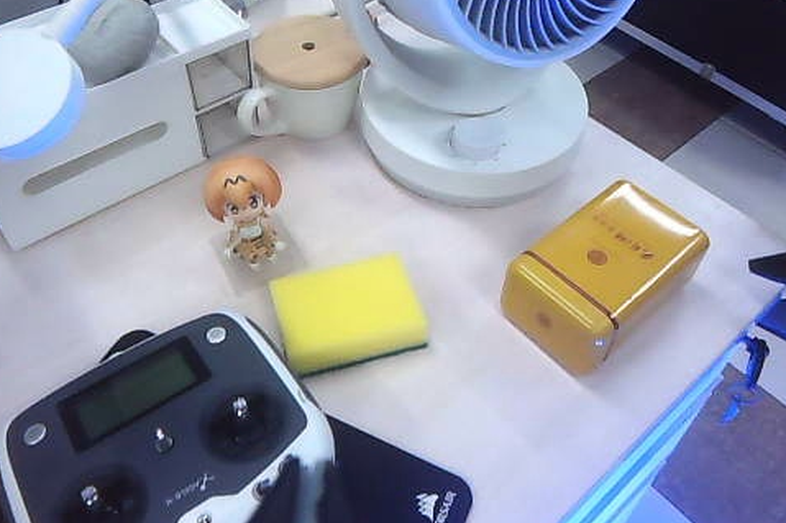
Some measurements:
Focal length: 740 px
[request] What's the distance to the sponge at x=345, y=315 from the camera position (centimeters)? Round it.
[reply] approx. 53 cm
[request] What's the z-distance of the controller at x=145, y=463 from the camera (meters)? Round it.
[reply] approx. 0.42 m
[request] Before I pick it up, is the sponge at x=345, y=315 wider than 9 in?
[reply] no
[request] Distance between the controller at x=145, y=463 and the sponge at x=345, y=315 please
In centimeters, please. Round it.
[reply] approx. 16 cm
